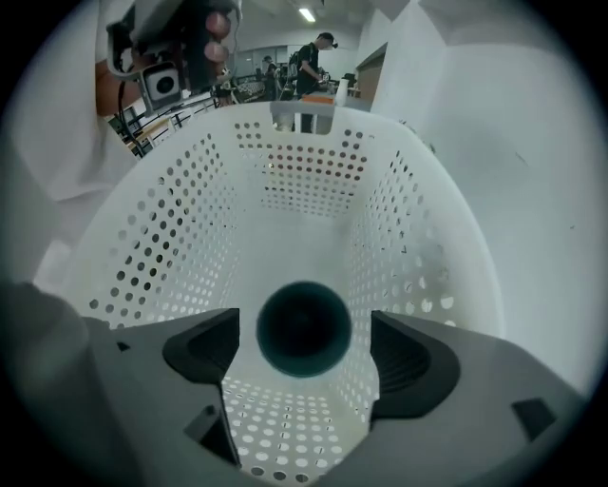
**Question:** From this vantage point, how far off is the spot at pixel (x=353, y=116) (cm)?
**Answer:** 14.2

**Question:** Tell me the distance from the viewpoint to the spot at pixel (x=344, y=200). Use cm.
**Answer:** 25.4

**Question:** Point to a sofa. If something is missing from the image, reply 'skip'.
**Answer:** skip

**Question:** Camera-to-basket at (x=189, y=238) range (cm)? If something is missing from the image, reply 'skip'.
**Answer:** 15.9

